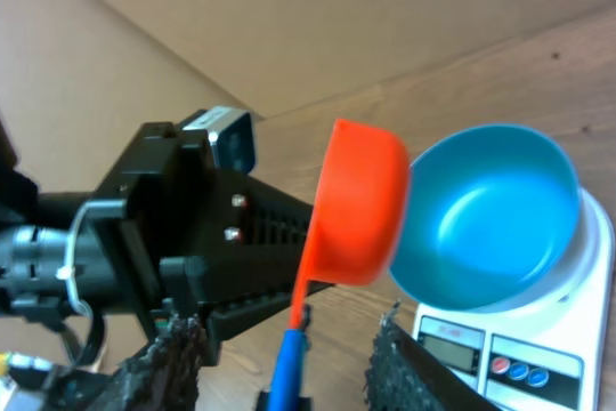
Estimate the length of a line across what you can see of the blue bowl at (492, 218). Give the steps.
Real span ≈ 15.8 cm
Edge pixels: (471, 308), (508, 125)
Span in pixels = sqrt((508 - 471)^2 + (308 - 125)^2) = 187 px
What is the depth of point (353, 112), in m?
0.694
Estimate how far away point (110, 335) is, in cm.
89.3
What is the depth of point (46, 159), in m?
0.794
